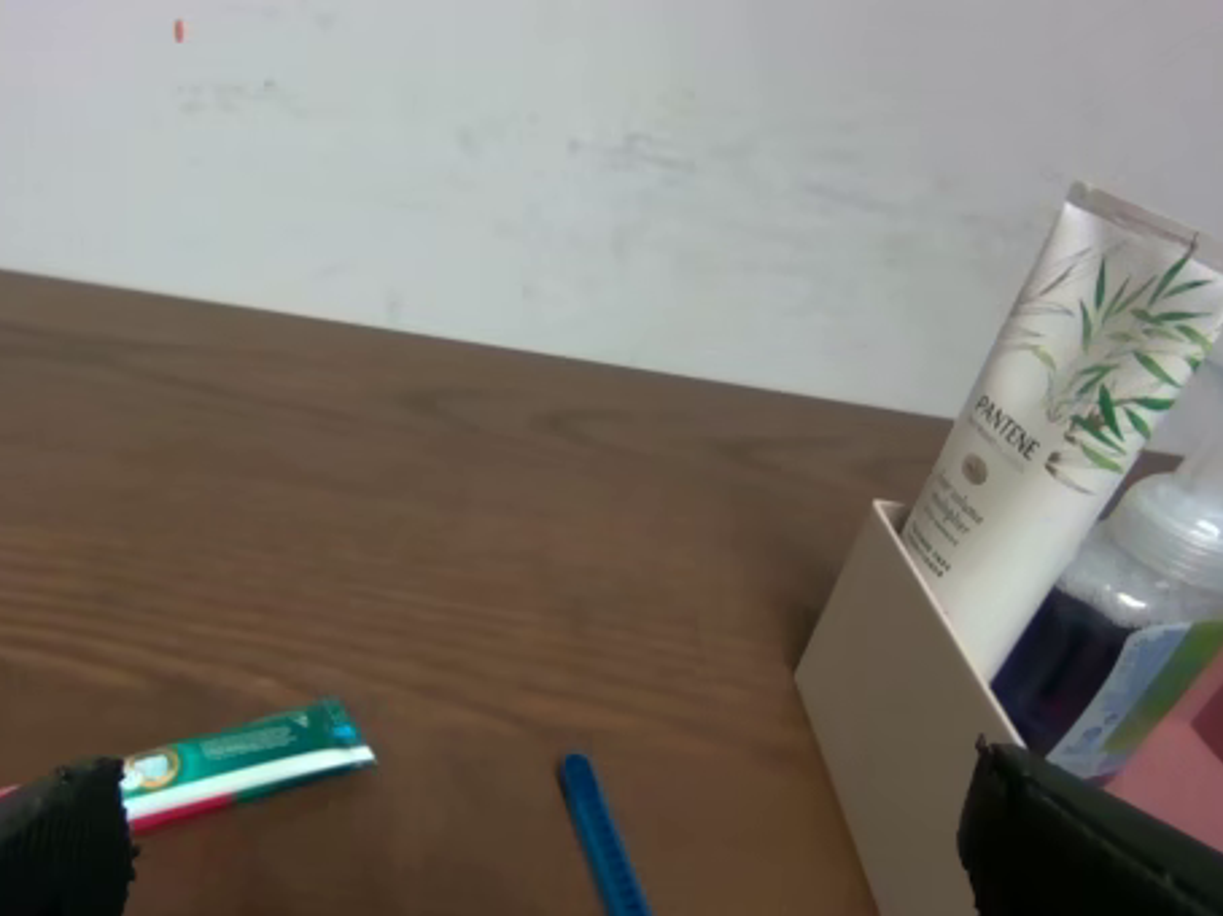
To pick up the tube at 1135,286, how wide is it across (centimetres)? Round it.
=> 5 cm
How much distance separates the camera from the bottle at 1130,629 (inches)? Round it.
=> 11 in
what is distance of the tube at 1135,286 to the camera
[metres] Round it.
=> 0.24 m
